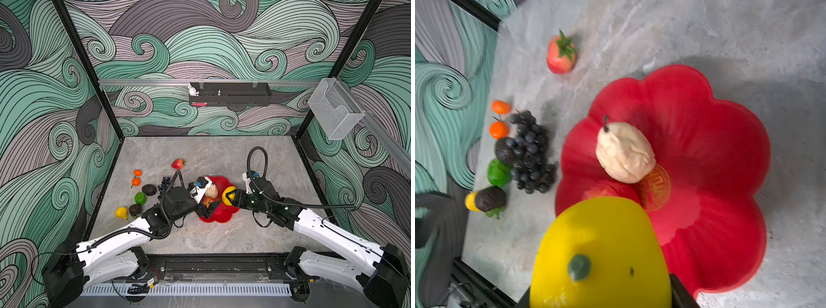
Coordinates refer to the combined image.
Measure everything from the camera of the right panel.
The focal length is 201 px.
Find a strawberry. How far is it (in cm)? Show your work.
Pixel: (561, 58)
Edges: (547, 50), (576, 54)
Span in the image = sqrt((576 - 547)^2 + (54 - 50)^2) = 29 px
Actual span: about 5.5 cm
Distance from the camera = focal length * actual span / span in the image = 201 * 5.5 / 29 = 38.1 cm
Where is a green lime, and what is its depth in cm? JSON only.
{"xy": [498, 173], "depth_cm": 45.2}
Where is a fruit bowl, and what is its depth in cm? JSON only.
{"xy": [714, 143], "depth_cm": 21.1}
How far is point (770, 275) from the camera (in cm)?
18.4
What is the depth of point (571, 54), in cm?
38.6
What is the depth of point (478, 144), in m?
0.676
